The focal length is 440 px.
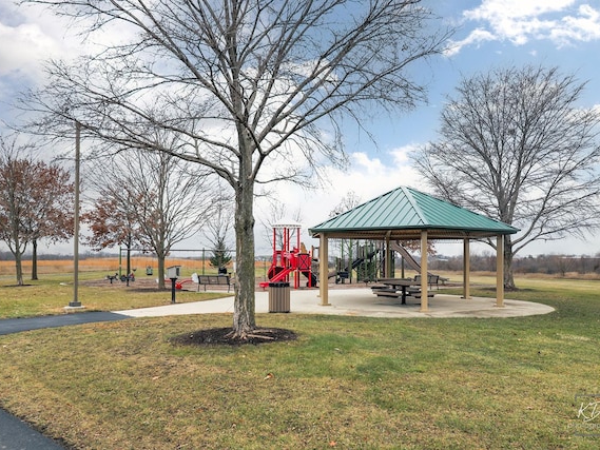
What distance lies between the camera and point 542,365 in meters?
6.80

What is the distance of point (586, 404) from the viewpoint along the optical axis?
16.7 feet

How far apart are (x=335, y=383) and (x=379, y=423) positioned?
1.27 meters

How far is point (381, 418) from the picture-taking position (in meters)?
4.53

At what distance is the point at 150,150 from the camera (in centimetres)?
856

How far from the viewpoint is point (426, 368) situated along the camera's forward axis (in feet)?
20.9

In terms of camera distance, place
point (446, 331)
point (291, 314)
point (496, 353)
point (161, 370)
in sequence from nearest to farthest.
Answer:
1. point (161, 370)
2. point (496, 353)
3. point (446, 331)
4. point (291, 314)

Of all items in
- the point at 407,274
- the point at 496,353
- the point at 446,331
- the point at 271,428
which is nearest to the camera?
the point at 271,428

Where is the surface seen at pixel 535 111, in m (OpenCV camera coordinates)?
(12.10, -5.86, 22.61)

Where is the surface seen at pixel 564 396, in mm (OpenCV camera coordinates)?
(3192, 2074, 5294)

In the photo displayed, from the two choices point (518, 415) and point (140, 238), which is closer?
point (518, 415)

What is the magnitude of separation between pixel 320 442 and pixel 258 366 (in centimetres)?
249

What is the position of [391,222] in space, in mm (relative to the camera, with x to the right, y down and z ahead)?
(2802, -63, 13463)

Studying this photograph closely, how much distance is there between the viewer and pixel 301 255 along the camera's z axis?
73.1ft

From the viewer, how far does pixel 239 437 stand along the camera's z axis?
416 cm

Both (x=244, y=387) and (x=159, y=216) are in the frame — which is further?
(x=159, y=216)

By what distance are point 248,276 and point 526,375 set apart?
468cm

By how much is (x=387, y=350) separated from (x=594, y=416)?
3.24 metres

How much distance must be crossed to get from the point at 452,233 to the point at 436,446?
13794 mm

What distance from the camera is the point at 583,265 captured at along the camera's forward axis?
4472cm

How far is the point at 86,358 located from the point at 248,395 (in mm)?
3393

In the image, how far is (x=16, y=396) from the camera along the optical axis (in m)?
5.55

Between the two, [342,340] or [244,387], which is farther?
[342,340]
